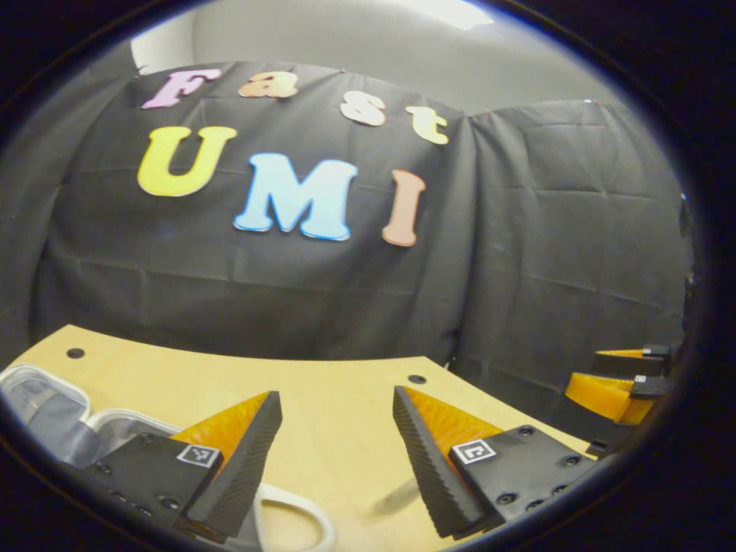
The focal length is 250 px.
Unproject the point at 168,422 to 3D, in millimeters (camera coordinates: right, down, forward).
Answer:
(-349, 308, 252)

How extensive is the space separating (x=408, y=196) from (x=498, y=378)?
3.275 ft

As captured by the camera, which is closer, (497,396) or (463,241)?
(497,396)

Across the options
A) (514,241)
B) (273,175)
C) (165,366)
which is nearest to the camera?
(165,366)

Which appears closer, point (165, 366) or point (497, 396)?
point (165, 366)

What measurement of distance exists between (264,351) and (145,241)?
0.674 meters

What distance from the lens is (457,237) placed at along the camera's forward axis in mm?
1094

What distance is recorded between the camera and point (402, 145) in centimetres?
101.5

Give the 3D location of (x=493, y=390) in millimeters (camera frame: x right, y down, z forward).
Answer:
(578, 563, 877)

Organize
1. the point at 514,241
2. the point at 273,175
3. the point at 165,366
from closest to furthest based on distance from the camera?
the point at 165,366, the point at 273,175, the point at 514,241

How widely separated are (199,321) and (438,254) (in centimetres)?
104.2

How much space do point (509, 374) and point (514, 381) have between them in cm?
4.9

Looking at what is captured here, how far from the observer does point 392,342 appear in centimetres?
107.8

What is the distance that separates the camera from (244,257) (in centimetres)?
78.0

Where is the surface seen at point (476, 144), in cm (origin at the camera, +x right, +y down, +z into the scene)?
(68.4, -88.6, 117.3)

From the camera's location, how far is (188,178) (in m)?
0.659

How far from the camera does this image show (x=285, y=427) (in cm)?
37.6

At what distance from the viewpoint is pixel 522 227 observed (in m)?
0.998

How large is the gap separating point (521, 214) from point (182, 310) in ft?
5.061

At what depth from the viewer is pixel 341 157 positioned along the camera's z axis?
0.901 meters

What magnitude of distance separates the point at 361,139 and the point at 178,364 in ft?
3.806

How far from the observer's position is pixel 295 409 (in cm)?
44.8

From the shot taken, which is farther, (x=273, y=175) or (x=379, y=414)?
(x=273, y=175)
